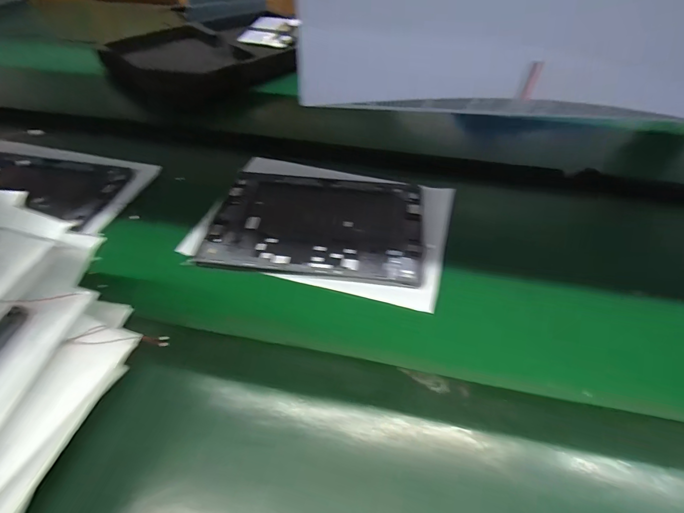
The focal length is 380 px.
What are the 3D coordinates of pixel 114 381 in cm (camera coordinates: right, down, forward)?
(-18.4, 10.1, 30.8)

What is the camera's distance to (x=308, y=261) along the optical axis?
1.394 ft

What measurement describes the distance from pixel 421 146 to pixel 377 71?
0.540 m

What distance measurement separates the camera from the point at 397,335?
28.93 inches

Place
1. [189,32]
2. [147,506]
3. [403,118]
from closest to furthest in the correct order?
[147,506]
[189,32]
[403,118]

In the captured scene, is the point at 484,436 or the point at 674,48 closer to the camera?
the point at 484,436

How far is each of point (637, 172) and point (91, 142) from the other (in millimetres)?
1152

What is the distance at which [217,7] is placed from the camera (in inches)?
35.36

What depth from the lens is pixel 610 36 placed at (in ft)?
1.533

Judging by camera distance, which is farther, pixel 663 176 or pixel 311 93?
pixel 663 176

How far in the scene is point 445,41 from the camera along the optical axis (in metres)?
0.511

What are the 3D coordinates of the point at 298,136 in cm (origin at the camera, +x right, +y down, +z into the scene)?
(-10.7, -29.3, 92.5)

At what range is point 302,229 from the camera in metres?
0.456

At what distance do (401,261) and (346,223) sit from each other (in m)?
0.089

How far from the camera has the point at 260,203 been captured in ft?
1.592

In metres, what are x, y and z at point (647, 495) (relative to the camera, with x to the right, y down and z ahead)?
(0.217, 0.170, 0.269)

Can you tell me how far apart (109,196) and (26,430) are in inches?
11.91

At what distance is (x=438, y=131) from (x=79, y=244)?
89.5 cm

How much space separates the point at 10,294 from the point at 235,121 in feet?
2.210

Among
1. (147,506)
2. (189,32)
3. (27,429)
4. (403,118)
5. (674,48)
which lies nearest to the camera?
(27,429)

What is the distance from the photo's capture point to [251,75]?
0.765m

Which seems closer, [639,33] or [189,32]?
[639,33]

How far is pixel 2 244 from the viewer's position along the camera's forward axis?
239mm
